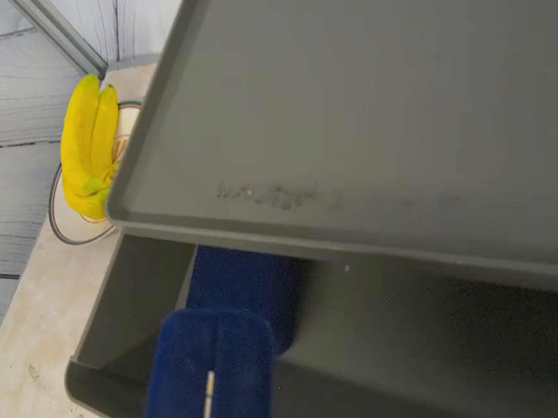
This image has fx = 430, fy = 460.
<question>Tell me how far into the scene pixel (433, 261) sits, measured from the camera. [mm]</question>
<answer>Its depth is about 129 millimeters.</answer>
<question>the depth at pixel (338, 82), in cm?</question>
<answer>17.6 centimeters from the camera.</answer>
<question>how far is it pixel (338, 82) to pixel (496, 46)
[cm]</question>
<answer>approx 4.7 centimeters</answer>
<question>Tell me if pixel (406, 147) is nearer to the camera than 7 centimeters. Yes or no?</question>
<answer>No</answer>
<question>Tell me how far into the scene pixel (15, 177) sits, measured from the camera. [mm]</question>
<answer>Its depth is about 608 millimeters.</answer>
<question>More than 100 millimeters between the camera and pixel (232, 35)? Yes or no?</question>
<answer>Yes</answer>
